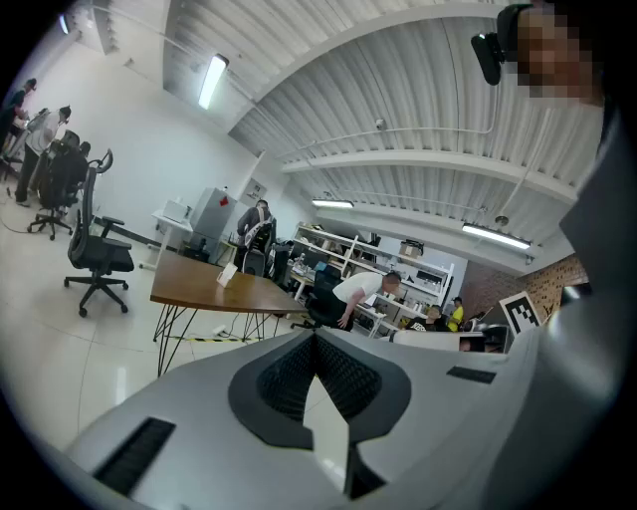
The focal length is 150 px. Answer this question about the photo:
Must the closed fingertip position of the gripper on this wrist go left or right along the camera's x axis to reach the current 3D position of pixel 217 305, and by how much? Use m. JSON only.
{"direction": "left", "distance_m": 0.464}

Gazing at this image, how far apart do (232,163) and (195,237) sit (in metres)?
1.763

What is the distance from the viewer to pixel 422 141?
1.390 metres

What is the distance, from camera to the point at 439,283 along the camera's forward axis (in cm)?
242.3

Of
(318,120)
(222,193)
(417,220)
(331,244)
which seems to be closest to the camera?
(318,120)

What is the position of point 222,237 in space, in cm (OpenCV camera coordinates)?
(-196.0, -28.6, 286.3)

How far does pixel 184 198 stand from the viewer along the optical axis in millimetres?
2250

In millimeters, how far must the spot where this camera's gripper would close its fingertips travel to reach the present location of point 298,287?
2793

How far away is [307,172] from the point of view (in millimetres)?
3435

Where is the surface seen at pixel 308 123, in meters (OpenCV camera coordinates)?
(-0.118, -1.960, 1.888)

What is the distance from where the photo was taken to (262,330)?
5.758 ft

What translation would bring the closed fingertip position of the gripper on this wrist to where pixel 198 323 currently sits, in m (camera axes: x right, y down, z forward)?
(-1.249, 0.711, 1.157)

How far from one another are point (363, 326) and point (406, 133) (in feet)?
12.443

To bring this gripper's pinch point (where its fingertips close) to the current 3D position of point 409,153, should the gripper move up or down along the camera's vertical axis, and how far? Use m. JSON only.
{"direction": "up", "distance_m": 1.314}

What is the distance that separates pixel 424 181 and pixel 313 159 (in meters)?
2.076

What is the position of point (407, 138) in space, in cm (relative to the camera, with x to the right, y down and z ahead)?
(116.2, -142.3, 146.7)

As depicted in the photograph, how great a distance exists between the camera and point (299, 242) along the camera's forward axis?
4.445 metres

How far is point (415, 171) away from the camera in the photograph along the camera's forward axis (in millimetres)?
1911

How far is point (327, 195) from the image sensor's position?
3.152 meters

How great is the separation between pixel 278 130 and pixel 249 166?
45.58 inches

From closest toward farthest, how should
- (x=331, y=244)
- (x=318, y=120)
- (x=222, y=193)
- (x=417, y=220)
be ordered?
(x=318, y=120) < (x=222, y=193) < (x=417, y=220) < (x=331, y=244)

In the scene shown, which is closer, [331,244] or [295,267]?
[295,267]

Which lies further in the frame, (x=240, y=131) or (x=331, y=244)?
(x=331, y=244)

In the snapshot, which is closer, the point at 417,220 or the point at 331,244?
the point at 417,220

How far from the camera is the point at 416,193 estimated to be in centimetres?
237.3

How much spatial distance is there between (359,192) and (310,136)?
166.1cm

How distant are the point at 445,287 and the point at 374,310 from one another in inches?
53.42
